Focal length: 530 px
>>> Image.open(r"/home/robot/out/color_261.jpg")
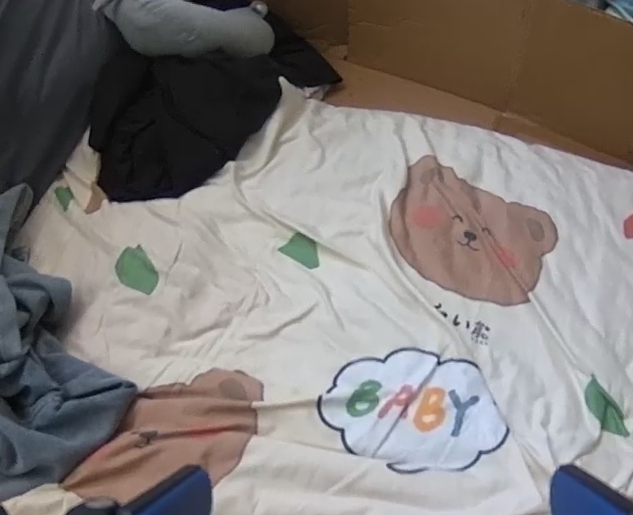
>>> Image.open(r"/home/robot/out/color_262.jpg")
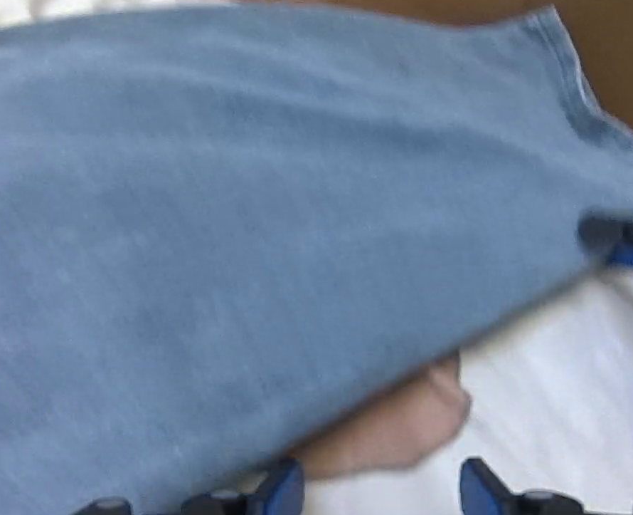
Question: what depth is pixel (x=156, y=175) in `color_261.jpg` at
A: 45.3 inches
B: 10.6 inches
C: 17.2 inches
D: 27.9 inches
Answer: D

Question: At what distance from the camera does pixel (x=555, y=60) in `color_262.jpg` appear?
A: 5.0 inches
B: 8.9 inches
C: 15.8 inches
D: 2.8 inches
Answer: C

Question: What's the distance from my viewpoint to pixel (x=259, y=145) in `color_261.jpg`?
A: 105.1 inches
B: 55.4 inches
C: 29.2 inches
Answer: C

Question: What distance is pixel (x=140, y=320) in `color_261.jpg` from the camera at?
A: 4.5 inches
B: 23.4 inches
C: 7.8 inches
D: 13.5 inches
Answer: B

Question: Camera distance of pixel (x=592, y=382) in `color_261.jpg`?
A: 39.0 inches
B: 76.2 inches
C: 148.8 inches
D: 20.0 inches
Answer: D

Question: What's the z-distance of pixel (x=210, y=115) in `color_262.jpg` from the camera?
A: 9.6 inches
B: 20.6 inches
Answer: A

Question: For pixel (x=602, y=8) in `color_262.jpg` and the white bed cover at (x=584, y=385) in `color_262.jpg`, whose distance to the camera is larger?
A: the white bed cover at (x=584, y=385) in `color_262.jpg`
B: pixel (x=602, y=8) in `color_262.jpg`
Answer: B

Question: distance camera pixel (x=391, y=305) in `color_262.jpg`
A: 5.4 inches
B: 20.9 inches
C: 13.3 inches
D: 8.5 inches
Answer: D

